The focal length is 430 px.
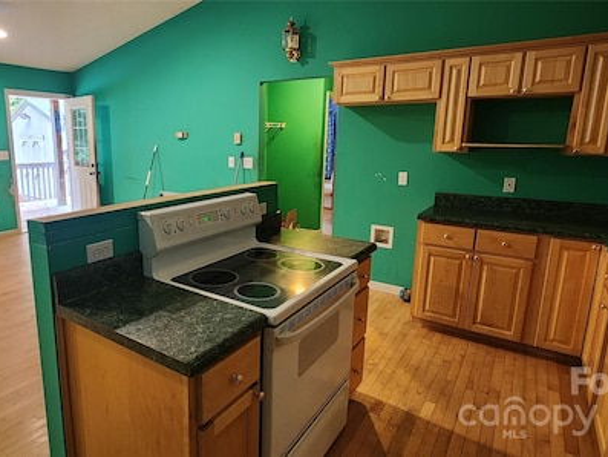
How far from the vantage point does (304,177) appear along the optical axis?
5.71m

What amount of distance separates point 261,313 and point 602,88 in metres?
2.63

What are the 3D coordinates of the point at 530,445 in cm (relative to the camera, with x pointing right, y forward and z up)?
(106, 224, -104)

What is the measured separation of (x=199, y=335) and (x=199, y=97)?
4197mm

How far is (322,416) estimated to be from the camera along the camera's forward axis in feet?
6.23

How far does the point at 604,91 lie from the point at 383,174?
1553 mm

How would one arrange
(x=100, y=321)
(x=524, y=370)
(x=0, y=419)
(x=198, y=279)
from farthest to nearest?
(x=524, y=370) > (x=0, y=419) > (x=198, y=279) > (x=100, y=321)

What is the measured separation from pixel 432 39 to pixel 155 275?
118 inches

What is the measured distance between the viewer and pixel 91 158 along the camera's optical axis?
5868 millimetres

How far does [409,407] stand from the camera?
95.9 inches

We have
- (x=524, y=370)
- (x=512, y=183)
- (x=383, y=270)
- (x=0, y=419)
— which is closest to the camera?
(x=0, y=419)

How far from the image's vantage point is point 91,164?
5919 millimetres

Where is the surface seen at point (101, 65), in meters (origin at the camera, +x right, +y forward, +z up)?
(-2.86, 5.65, 2.31)

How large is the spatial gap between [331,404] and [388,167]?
2388 millimetres

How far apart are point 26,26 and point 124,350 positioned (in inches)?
183

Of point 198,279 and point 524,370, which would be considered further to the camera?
point 524,370

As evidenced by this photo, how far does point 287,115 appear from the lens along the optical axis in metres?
5.60

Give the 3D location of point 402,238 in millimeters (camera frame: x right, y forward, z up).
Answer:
(837, 3951, -88)

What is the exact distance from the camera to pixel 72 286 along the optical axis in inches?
55.1

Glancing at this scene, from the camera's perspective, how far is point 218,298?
149 centimetres

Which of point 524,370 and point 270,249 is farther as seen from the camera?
point 524,370

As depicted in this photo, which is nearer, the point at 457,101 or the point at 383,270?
the point at 457,101

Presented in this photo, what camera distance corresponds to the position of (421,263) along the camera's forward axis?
3224 mm
